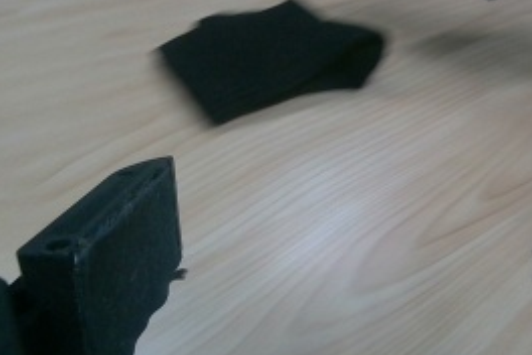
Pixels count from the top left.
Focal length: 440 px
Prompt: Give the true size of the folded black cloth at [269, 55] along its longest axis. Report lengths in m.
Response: Maybe 0.113 meters.

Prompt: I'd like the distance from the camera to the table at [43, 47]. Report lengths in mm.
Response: Close to 260 millimeters.

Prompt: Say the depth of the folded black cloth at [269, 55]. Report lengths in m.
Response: 0.253 meters.

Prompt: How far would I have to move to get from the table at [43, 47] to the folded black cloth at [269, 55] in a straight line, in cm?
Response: Around 13.7 centimeters, point to point.

